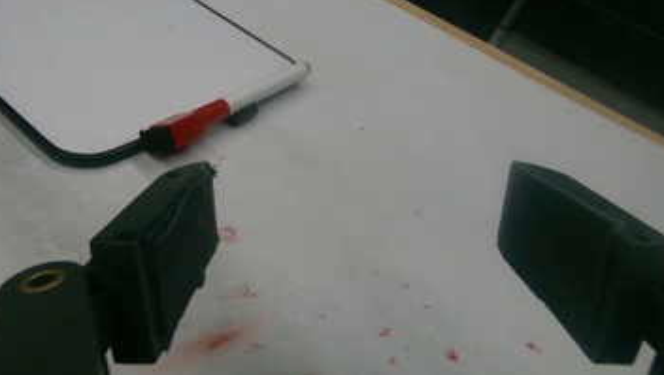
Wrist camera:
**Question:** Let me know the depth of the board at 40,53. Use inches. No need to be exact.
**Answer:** Roughly 8in.

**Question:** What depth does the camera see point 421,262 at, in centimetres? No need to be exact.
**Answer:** The camera is 19cm from point 421,262.

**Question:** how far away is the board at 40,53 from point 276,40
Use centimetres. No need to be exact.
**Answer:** Approximately 15cm.

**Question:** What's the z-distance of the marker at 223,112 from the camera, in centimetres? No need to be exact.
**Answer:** I'd say 21cm.

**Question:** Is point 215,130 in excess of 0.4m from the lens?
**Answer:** no

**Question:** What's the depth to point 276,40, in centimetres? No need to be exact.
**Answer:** I'd say 30cm.

